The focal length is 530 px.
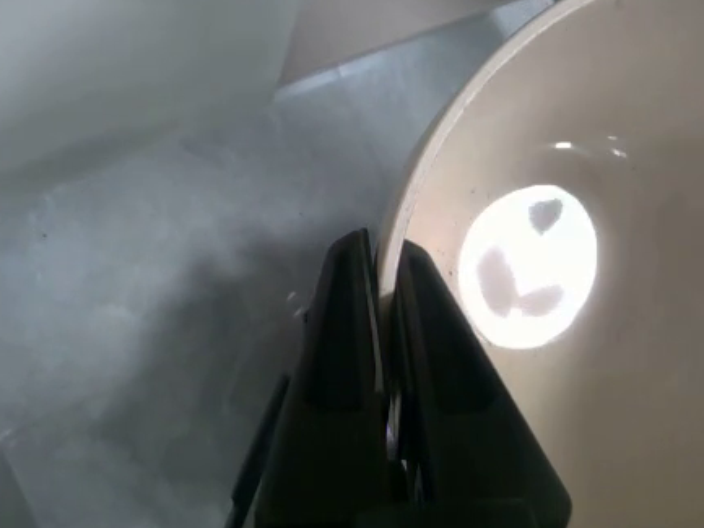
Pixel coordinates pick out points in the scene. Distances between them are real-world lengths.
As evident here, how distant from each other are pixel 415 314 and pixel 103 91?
0.329m

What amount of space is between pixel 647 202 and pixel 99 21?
10.38 inches

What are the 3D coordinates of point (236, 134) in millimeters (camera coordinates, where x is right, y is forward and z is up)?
(-141, 643, 158)

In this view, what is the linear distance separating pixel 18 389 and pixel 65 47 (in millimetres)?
470

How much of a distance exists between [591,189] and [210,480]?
0.645 metres

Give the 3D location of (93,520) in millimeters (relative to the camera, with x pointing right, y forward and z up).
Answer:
(-320, 632, -318)

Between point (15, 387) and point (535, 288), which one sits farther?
point (15, 387)

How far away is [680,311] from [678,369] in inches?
0.68

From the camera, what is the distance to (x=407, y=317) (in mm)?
91

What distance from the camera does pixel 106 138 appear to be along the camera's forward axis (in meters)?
0.424

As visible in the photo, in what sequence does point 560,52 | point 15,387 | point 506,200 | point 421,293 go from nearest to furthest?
point 421,293 < point 560,52 < point 506,200 < point 15,387

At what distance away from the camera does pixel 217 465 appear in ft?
2.186

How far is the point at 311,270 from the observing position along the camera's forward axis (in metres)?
0.677

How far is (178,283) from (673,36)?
0.591 metres

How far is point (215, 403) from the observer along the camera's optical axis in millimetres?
657

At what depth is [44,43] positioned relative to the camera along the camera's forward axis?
0.261 meters

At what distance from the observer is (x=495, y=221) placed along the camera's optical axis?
155mm

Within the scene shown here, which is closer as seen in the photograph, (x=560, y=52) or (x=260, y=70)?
(x=560, y=52)

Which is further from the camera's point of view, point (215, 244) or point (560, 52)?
point (215, 244)

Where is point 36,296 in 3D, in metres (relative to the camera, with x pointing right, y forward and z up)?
(-0.361, 0.591, -0.037)

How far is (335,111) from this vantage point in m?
0.667

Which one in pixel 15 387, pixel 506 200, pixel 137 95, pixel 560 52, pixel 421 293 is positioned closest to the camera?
pixel 421 293

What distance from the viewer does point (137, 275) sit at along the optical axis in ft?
2.039
